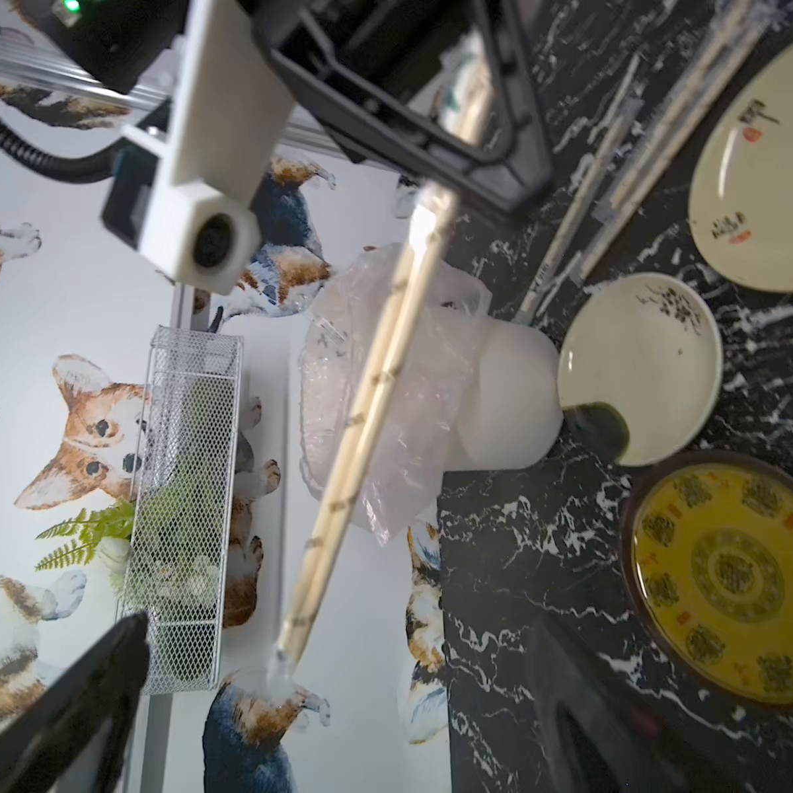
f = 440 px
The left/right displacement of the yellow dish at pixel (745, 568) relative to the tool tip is 10.5 inches right.
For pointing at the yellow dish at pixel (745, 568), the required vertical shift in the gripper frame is down.
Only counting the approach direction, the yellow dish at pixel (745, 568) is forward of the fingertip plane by 5.9 inches.
